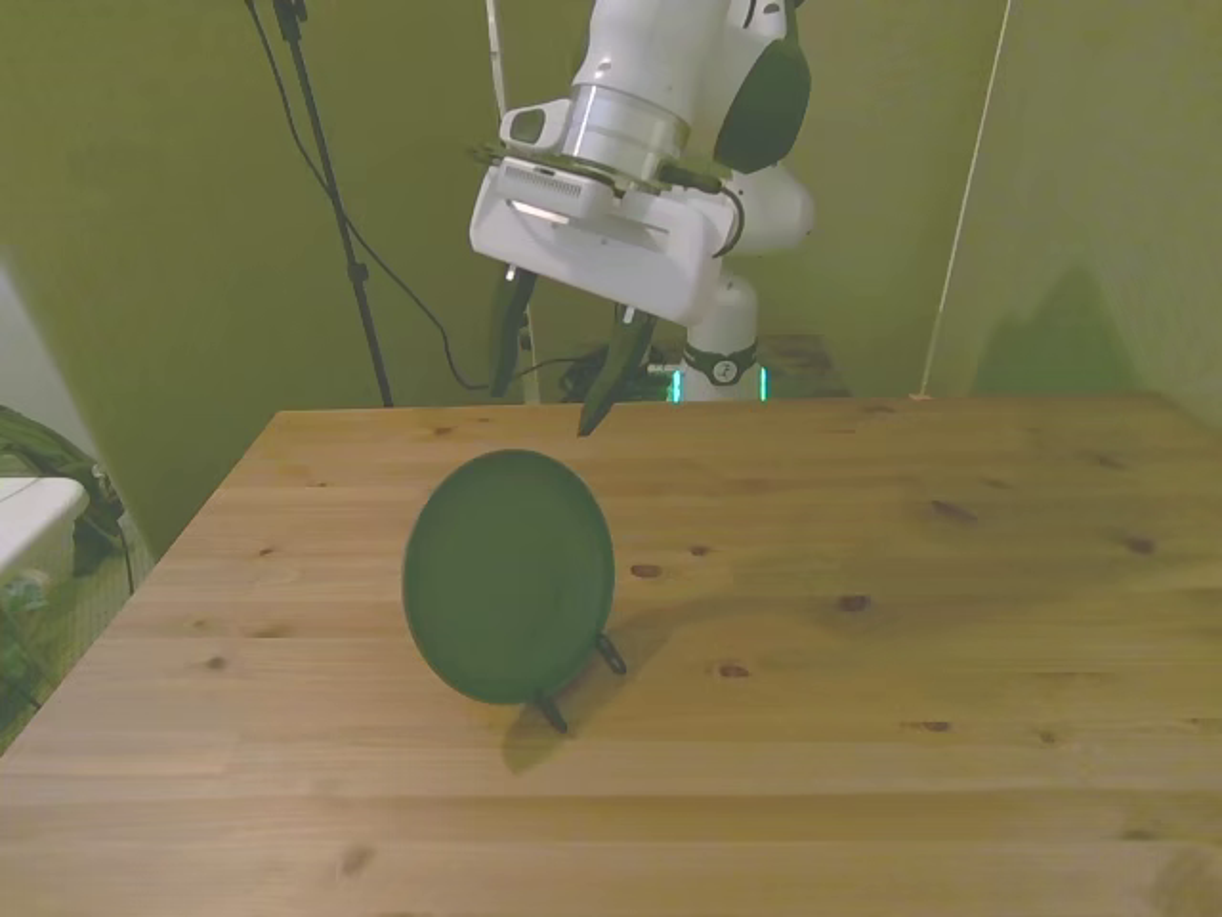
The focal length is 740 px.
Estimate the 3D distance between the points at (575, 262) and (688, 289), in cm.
9.1
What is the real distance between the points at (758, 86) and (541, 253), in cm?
20.5
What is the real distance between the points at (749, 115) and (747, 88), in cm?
1.8
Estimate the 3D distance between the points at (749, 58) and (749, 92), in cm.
2.5
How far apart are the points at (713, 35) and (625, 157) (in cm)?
9.8
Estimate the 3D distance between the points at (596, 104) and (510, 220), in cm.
11.0
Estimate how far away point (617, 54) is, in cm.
47.9
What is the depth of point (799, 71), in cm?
55.9
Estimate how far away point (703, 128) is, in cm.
57.2
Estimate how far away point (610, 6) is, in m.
0.479
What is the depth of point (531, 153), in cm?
53.2
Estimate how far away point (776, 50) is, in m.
0.560
